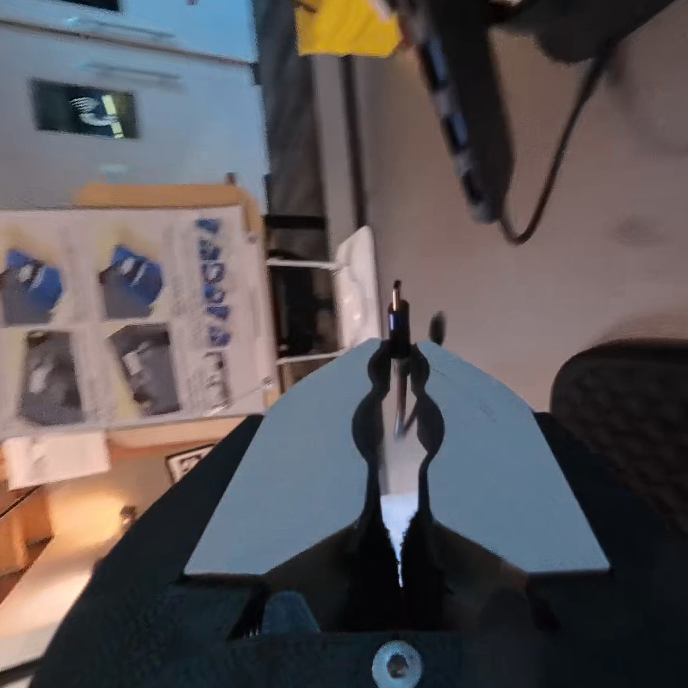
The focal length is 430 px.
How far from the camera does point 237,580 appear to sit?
6.3 cm

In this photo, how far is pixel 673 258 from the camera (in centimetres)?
21.6

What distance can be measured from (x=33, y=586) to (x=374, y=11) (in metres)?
6.276

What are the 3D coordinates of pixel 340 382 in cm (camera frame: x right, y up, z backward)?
(0.0, -1.0, -10.6)

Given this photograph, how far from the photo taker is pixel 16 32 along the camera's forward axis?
4.353 m

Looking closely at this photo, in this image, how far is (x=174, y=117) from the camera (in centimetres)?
470.4

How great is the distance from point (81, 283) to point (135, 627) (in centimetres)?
62.9

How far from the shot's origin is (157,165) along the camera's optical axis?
4664 millimetres

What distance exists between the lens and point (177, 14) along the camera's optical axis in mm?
4713

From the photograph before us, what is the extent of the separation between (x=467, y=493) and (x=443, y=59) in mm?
114

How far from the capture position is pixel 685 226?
0.209 m

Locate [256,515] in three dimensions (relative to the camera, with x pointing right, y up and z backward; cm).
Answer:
(-1.4, -3.0, -7.3)

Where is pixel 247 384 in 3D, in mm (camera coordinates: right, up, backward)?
(-127, -61, -617)

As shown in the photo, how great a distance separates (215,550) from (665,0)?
31.6 centimetres

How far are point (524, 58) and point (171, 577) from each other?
15.24 inches

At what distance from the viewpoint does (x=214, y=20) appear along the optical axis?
480.1 cm

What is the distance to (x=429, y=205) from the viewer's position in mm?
463
